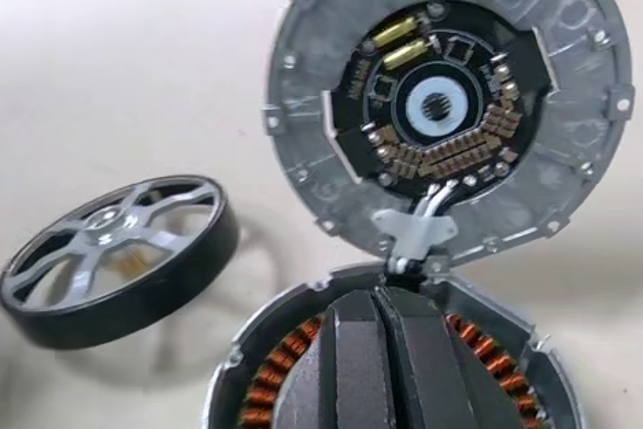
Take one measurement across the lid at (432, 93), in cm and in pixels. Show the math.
Actual span ≈ 9.1 cm
Opposite edges: (268, 93), (634, 93)
Apparent span = 634 − 268 = 366 px
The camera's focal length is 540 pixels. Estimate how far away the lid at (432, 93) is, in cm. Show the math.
Distance from the camera = focal length × actual span / apparent span = 540 × 9.1 / 366 = 13.4 cm
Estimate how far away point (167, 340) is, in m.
0.193
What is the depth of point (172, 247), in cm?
16.8
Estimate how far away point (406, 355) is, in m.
0.075
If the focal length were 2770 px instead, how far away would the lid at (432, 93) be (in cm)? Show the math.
Distance from the camera = focal length × actual span / apparent span = 2770 × 9.1 / 366 = 68.9 cm
